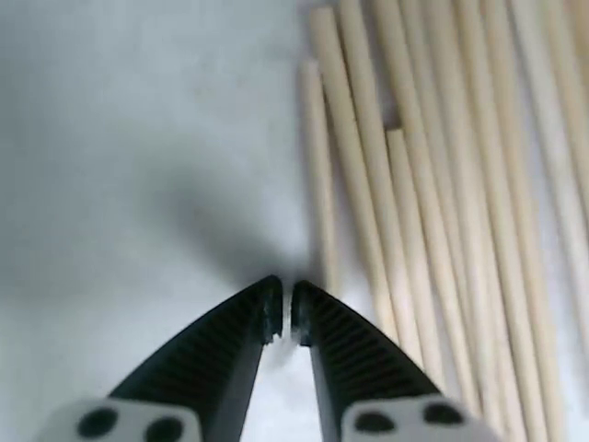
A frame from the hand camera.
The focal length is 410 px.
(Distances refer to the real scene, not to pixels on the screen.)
Question: Next, the distance between point <406, 191> and point <344, 254>. Tell me briefly.
Answer: Straight-line distance, point <406, 191> to point <344, 254>: 3.0 cm.

Question: From the camera's point of view, is point <406, 191> more than 6 cm away?
Answer: Yes.

Question: What's the range from the camera to point <152, 139>? Answer in a sentence.
Answer: The depth of point <152, 139> is 12.9 cm.

